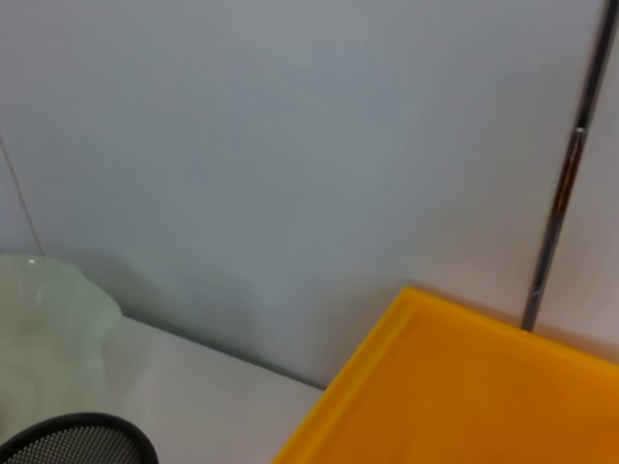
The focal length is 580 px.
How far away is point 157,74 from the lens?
1.114 feet

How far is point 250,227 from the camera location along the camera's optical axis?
36.9 cm

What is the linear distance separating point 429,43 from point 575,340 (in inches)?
6.62

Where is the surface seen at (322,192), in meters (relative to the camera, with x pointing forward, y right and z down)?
(0.328, 0.004, -0.023)

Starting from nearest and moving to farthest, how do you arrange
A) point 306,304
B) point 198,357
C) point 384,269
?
point 384,269 < point 306,304 < point 198,357

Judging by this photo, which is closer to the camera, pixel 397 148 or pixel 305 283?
pixel 397 148

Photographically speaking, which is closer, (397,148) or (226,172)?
(397,148)

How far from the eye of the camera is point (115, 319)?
0.399m

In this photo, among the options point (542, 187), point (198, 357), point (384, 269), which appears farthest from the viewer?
point (198, 357)

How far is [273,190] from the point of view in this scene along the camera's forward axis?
34.5 cm

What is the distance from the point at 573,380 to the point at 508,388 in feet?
0.103

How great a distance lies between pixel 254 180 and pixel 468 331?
0.149m

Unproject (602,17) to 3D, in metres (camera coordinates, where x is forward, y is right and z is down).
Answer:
(0.222, 0.108, -0.081)

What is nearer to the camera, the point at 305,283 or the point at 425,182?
the point at 425,182

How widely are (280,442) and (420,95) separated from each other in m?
0.237

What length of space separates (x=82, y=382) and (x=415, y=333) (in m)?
0.227

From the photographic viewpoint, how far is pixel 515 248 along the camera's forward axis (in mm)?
289

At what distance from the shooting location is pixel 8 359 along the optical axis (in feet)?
1.430

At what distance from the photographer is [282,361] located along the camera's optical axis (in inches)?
16.72

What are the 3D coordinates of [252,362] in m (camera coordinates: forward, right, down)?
(0.443, -0.048, 0.098)

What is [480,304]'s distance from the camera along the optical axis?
1.045 feet

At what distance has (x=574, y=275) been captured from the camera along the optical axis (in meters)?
0.284

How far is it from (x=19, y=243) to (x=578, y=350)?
1.474 feet
